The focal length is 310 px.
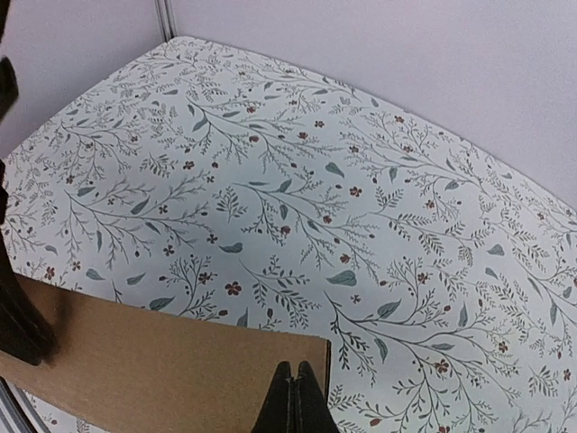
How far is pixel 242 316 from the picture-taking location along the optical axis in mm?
306

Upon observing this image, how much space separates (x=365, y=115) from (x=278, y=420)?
0.503 meters

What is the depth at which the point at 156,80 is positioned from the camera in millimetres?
553

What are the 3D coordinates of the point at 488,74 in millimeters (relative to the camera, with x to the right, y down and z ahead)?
(309, -218, 375)

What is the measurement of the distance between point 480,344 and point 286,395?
323 mm

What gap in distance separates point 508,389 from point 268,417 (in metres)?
0.354

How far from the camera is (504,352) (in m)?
0.278

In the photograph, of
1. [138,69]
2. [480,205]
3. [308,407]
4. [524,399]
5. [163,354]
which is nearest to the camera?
[308,407]

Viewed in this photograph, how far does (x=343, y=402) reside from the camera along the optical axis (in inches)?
10.16

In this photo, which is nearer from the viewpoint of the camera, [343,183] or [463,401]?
[463,401]

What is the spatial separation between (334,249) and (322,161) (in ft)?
0.458

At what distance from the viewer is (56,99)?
52.6 centimetres

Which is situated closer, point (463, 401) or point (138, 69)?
point (463, 401)

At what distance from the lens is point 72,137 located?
1.509ft

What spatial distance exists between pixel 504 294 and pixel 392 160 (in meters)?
0.250

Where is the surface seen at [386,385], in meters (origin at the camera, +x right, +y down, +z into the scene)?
(0.097, 0.172, 0.267)

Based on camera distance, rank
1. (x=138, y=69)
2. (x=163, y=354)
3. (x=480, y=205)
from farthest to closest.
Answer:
1. (x=138, y=69)
2. (x=480, y=205)
3. (x=163, y=354)

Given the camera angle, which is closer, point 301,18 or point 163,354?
point 163,354

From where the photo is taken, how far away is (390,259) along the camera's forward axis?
1.138ft

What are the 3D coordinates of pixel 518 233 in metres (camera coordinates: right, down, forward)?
(0.342, 0.027, 0.371)

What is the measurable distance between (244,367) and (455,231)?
0.354 metres

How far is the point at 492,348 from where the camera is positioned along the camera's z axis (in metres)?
0.282

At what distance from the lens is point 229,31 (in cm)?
60.8
